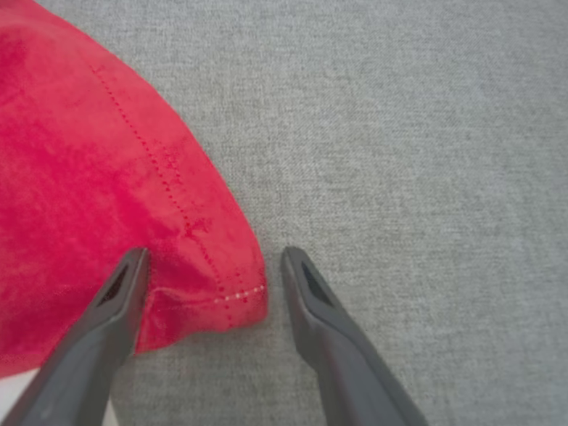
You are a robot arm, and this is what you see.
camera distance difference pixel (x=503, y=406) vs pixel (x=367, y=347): 25 millimeters
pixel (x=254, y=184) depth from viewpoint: 111 millimeters
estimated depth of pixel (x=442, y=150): 130 millimeters
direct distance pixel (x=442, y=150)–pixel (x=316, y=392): 88 millimeters
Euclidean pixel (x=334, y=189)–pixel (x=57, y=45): 97 millimeters
